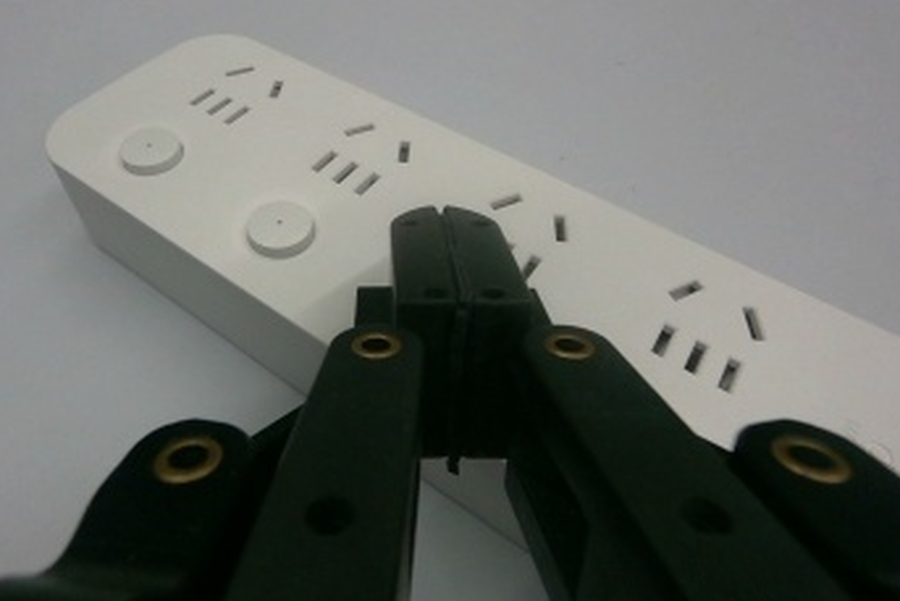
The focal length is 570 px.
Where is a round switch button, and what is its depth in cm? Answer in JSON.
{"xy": [282, 227], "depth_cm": 12.1}
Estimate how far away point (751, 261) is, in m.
0.164
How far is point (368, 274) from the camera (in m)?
0.117
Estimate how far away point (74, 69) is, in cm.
20.9
